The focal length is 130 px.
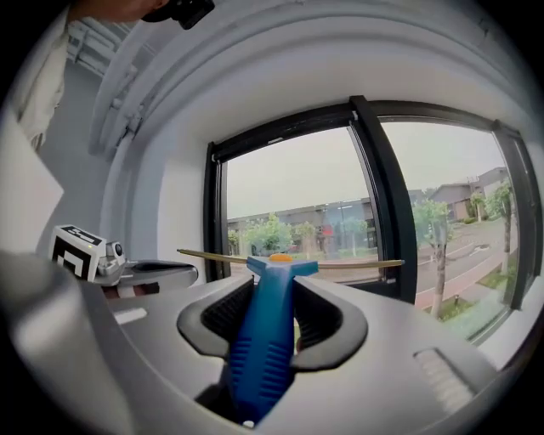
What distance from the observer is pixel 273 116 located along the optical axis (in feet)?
2.023

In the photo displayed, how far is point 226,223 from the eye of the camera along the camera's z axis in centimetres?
73.9

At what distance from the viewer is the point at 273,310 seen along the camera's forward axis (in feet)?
0.234

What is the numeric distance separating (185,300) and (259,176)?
29.03 inches

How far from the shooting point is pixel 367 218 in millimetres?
505

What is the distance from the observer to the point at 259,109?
55.5 centimetres

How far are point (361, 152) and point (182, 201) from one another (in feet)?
2.894

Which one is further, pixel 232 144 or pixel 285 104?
pixel 232 144

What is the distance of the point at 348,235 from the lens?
20.88 inches

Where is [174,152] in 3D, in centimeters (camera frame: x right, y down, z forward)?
(-51.7, -32.7, 52.7)

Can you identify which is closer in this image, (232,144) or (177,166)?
(177,166)

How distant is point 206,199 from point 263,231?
375mm

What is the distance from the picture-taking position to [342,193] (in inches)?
22.12

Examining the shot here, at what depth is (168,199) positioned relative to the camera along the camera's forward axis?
499 mm

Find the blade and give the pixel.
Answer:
(348, 265)

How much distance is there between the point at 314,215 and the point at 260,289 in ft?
1.823

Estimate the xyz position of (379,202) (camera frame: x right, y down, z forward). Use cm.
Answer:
(41.5, -4.9, 41.9)

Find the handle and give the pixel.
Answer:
[267,340]

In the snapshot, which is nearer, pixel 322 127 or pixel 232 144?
pixel 322 127
